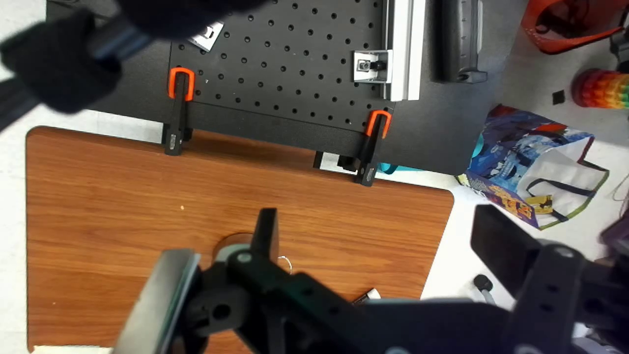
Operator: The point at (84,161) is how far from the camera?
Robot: 0.454 m
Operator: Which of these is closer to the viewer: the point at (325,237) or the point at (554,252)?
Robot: The point at (554,252)
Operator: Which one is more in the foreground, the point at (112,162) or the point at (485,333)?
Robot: The point at (485,333)
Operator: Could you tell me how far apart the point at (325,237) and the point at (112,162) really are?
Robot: 0.308 m
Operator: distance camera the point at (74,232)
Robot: 0.478 m
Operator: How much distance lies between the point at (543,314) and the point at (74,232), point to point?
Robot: 0.543 m
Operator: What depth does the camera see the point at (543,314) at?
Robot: 0.082 m
